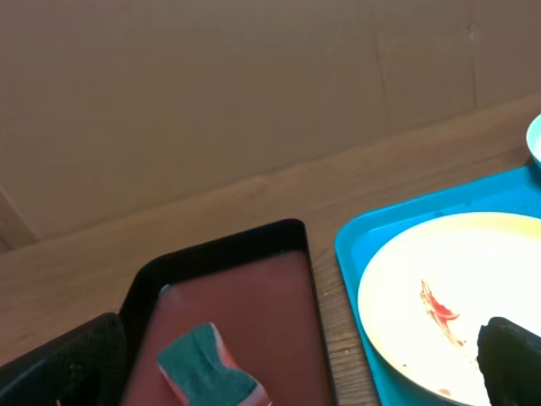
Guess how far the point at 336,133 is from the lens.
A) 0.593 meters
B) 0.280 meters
A)
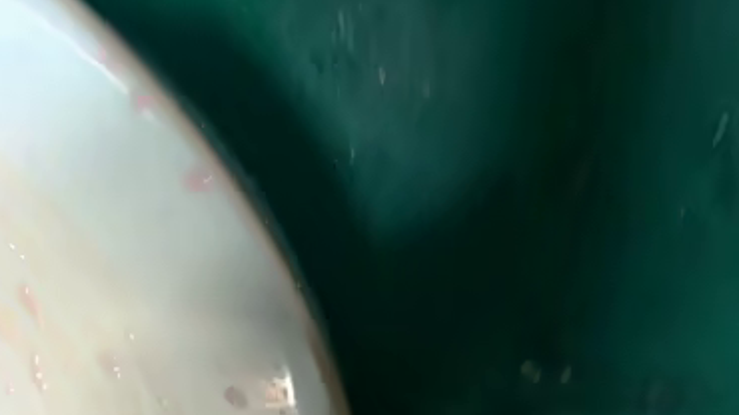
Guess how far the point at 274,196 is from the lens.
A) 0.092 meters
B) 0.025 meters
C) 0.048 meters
A)
